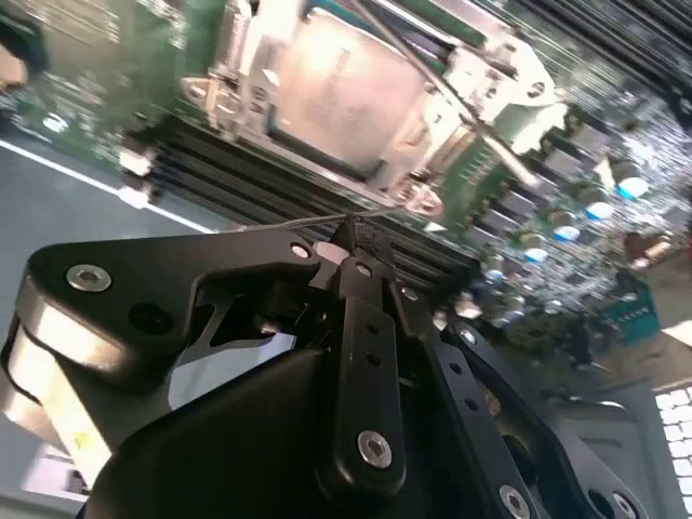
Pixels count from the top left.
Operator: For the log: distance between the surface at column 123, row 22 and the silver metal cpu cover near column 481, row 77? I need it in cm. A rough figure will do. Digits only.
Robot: 11
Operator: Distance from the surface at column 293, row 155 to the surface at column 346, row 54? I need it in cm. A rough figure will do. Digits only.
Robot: 5
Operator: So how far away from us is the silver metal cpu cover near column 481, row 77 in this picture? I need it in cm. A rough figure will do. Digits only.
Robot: 12
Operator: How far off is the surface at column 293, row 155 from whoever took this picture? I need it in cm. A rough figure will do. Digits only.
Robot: 16
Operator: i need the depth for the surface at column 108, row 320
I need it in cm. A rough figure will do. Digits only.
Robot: 6
